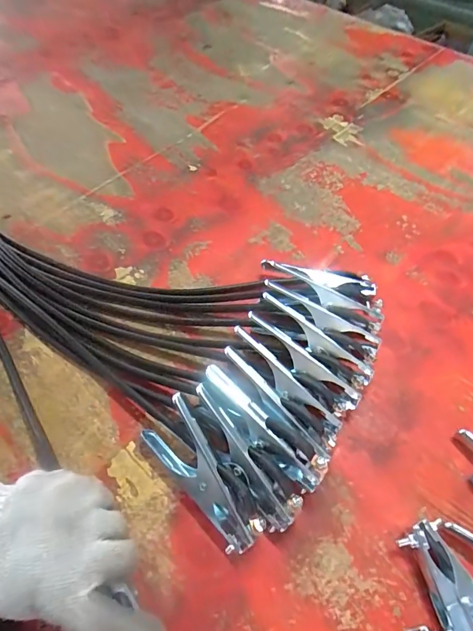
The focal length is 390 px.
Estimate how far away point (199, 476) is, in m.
0.320
